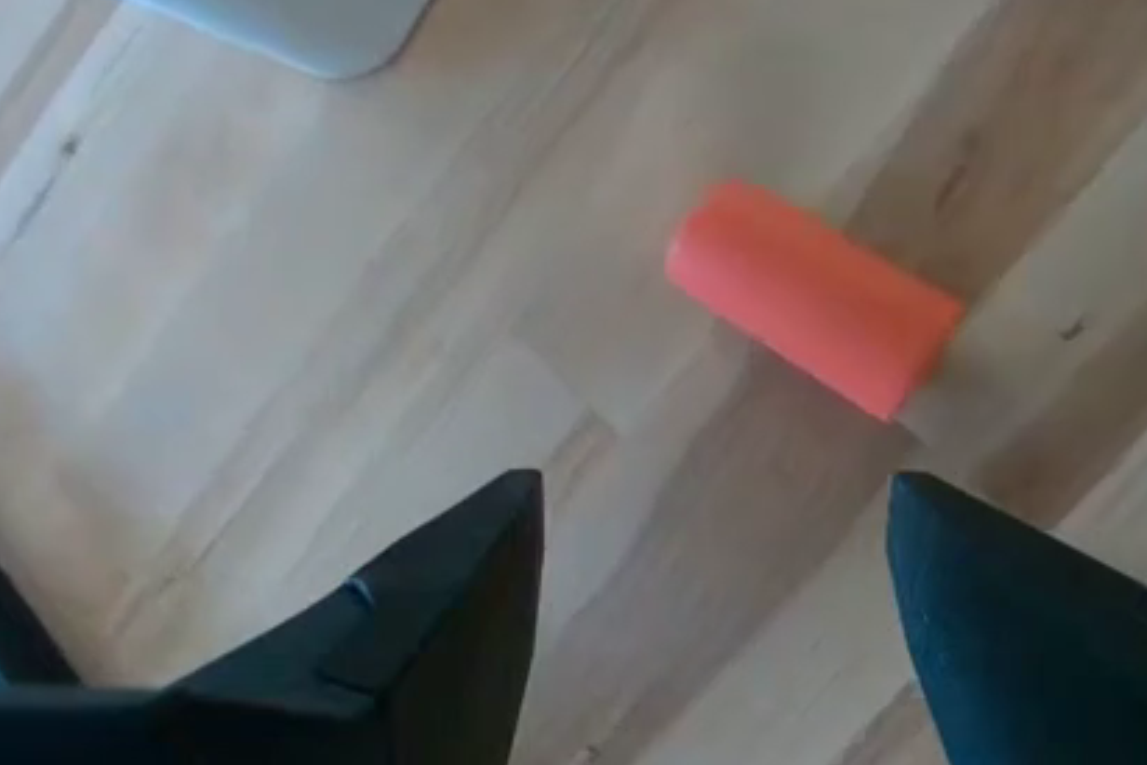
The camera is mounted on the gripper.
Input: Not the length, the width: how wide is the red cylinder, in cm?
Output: about 3.0 centimetres
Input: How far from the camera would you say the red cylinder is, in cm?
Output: about 19.3 centimetres
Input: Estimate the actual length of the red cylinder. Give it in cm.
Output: about 6.4 centimetres
